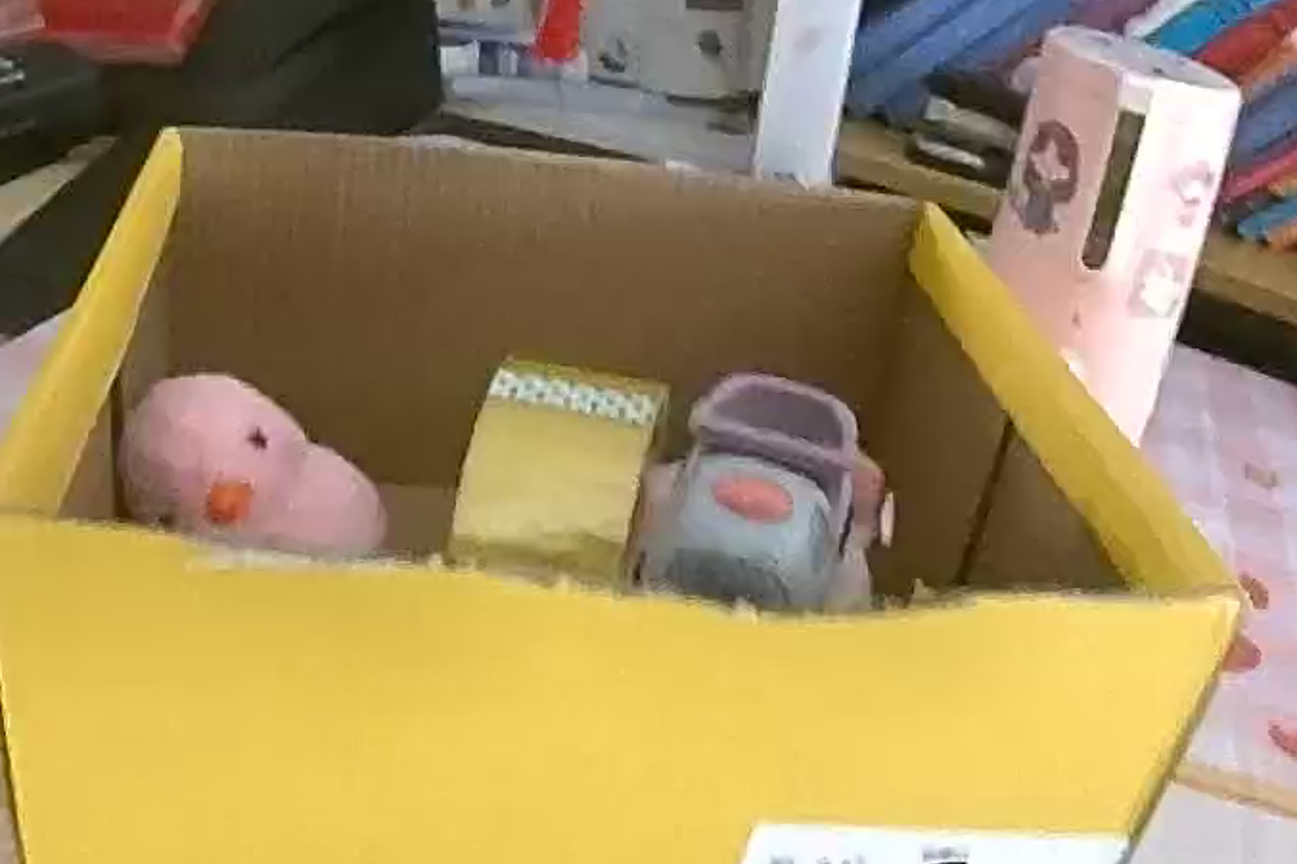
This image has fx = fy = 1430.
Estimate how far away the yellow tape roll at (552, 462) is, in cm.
34.5
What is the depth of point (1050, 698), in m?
0.259
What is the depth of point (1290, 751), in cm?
39.9
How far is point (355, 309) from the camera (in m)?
0.439
